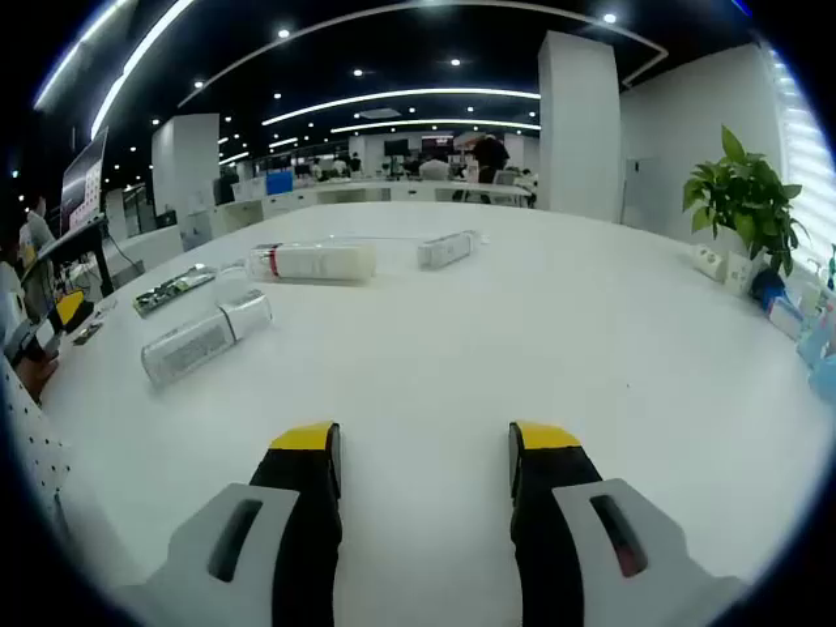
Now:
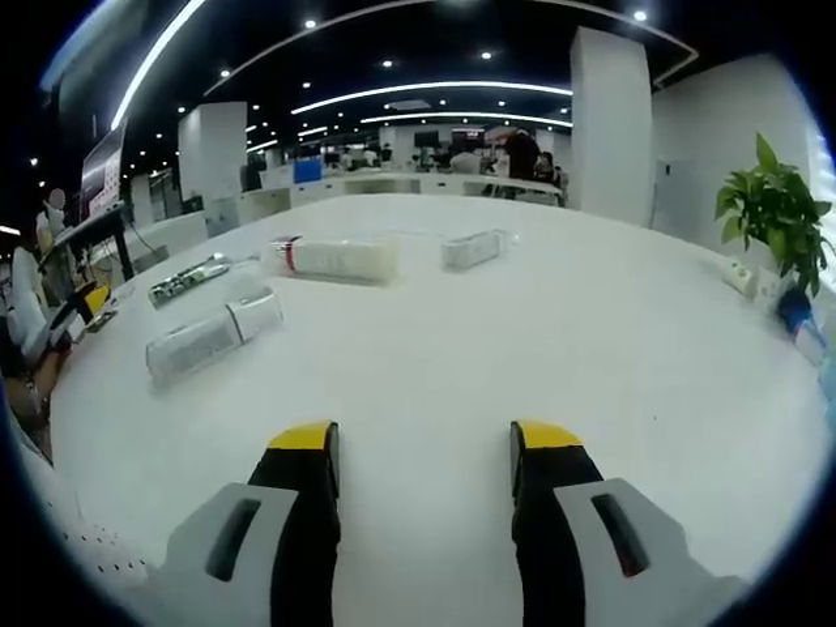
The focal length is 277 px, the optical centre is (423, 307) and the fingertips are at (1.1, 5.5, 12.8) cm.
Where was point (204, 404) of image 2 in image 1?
[201, 405]
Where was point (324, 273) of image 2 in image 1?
[308, 277]
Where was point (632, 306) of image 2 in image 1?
[605, 300]
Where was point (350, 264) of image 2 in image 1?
[332, 267]
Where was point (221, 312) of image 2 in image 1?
[214, 314]
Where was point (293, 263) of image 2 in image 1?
[276, 268]
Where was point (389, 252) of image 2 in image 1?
[369, 254]
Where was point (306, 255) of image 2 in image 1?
[289, 260]
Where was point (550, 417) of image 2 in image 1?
[546, 418]
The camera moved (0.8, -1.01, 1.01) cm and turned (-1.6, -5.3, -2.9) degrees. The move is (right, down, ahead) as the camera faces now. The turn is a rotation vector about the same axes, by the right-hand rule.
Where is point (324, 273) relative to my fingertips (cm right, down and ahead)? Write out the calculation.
Match in image 1: (308, 277)
Lens distortion: too large to triangulate
Depth ≈ 29.5 cm
Right of the camera ≈ -11.1 cm
Down from the camera ≈ -3.8 cm
Offset = (right, down, depth) − fingertips = (-11.1, -3.8, 29.5) − (1.1, 5.5, 12.8) = (-12.2, -9.3, 16.7) cm
Between the fingers? no
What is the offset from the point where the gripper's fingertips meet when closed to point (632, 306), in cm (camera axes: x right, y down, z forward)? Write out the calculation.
Match in image 1: (605, 300)
Lens distortion: too large to triangulate
Depth ≈ 24.9 cm
Right of the camera ≈ 23.8 cm
Down from the camera ≈ -0.2 cm
Offset = (right, down, depth) − fingertips = (23.8, -0.2, 24.9) − (1.1, 5.5, 12.8) = (22.7, -5.7, 12.1) cm
Between the fingers? no
